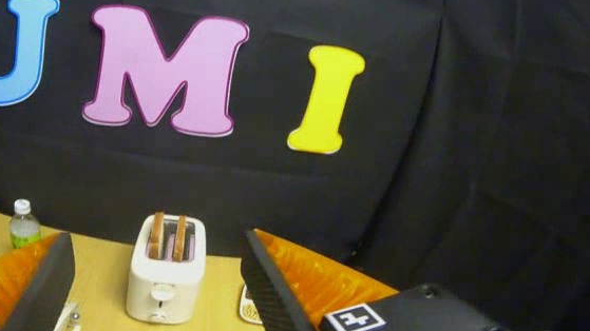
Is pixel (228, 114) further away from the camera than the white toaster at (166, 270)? Yes.
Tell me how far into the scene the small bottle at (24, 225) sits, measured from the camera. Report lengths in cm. 46cm.
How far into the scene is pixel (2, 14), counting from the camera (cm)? 48cm.
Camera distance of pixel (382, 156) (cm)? 101cm.
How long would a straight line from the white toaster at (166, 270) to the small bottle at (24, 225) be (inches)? 10in.
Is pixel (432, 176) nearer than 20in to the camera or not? No.
